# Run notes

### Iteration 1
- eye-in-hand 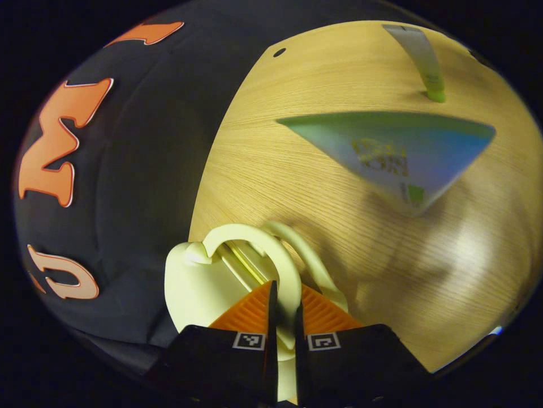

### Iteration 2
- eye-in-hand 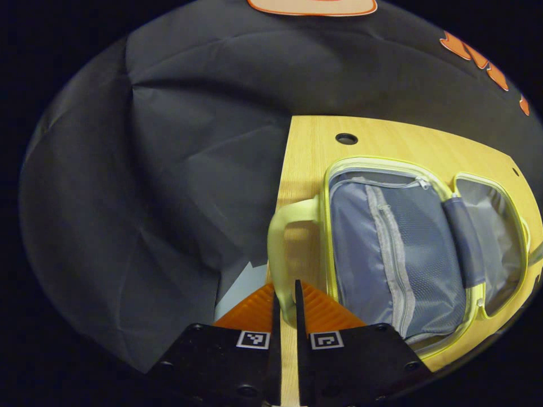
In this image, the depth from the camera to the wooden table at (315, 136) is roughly 345 millimeters.
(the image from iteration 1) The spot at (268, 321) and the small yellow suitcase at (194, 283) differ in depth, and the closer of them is the spot at (268, 321).
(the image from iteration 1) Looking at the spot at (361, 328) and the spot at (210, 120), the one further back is the spot at (210, 120).
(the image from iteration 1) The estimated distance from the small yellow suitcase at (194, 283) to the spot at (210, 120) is 509 millimeters.
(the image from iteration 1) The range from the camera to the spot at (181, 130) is 424 millimeters.
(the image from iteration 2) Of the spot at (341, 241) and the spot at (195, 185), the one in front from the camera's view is the spot at (341, 241).
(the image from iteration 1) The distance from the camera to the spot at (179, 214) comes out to 554 millimeters.
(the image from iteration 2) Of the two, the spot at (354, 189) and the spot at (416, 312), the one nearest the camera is the spot at (416, 312).
